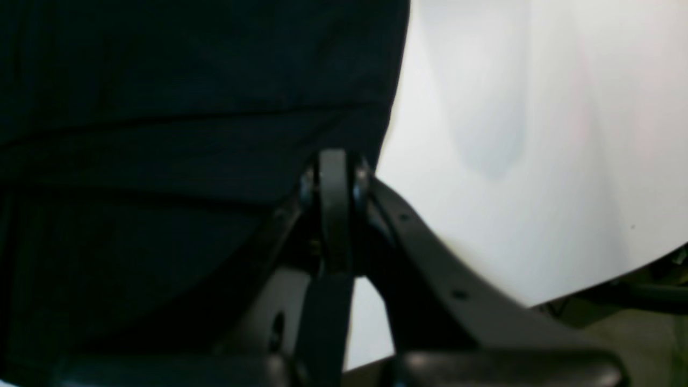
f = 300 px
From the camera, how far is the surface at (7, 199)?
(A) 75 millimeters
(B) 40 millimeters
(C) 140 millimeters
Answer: (C)
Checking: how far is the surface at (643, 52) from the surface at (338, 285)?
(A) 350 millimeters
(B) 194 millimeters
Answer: (A)
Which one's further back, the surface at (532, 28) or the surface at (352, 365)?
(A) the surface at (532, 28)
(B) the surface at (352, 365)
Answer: (A)
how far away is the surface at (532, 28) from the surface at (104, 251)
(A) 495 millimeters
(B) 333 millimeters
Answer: (B)
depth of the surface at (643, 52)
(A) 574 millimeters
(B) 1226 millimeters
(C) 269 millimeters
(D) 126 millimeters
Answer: (C)
